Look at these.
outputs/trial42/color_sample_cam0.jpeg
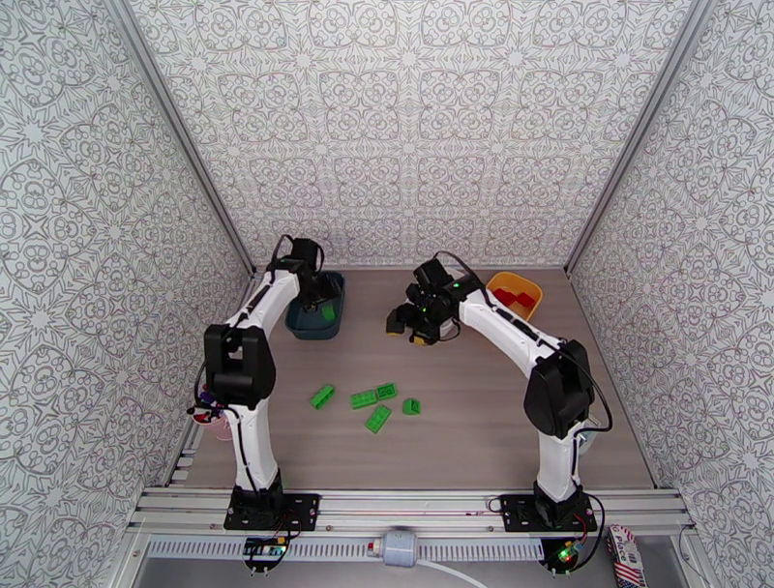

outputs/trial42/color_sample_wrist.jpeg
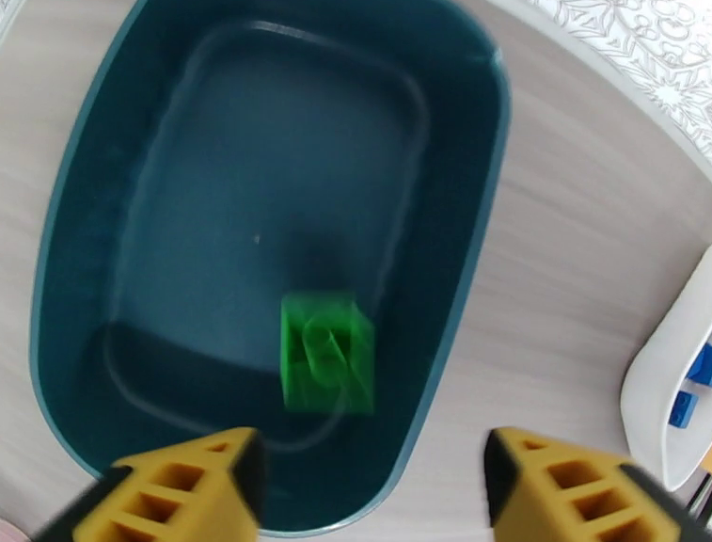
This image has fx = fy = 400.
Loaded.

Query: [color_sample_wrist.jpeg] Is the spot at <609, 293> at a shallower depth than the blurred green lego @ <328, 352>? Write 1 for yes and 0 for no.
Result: 0
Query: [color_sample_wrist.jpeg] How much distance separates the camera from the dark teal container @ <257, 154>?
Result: 181 mm.
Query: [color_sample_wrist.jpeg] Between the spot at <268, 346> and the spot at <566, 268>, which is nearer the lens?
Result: The spot at <268, 346>.
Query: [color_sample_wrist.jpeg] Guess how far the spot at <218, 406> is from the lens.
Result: 189 mm.
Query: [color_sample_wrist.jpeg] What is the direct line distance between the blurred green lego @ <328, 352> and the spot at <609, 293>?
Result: 212 mm.
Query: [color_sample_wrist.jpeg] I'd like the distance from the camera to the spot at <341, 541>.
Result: 214 mm.
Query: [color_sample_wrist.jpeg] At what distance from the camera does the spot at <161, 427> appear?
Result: 173 mm.
